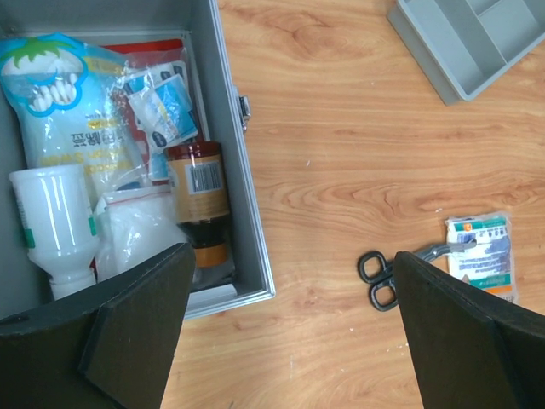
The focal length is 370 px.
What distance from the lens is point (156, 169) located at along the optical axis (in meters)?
0.305

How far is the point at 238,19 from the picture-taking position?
37.9 centimetres

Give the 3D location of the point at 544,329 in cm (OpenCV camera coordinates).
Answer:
(5.2, 2.4, 6.6)

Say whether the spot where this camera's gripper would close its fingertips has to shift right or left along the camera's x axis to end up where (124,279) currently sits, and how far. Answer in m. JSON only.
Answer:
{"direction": "left", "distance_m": 0.049}

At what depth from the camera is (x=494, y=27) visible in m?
0.469

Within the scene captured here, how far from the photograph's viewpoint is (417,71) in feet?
1.407

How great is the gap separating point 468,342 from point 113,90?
289mm

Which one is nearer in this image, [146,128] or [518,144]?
[146,128]

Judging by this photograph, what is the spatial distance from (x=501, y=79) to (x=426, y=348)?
48.3 cm

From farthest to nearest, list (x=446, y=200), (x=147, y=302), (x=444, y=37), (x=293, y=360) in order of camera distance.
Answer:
1. (x=444, y=37)
2. (x=446, y=200)
3. (x=293, y=360)
4. (x=147, y=302)

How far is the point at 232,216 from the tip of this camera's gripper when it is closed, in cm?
15.7

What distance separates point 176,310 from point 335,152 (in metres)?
0.289

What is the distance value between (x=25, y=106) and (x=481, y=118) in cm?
47.4

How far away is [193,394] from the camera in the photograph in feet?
1.057

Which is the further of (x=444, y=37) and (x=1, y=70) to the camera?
(x=444, y=37)

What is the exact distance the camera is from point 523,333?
0.063 metres

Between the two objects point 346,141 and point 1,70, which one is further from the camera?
point 346,141

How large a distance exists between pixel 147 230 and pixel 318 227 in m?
0.164

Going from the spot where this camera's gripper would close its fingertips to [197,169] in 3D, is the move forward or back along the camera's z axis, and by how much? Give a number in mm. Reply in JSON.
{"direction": "forward", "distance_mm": 134}

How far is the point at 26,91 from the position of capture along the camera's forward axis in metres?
0.273

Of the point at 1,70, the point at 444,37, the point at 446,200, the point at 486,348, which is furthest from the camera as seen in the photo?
the point at 444,37

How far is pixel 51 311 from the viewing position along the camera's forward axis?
3.26 inches

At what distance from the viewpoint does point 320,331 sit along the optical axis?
0.358 m

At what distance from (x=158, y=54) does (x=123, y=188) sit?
110mm

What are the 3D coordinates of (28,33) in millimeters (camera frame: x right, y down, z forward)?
(-205, -143, 319)

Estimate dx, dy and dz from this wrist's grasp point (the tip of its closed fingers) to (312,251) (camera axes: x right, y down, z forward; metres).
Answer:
(0.032, 0.027, 0.217)

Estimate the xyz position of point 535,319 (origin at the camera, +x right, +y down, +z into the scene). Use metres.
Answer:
(0.056, 0.025, 0.074)
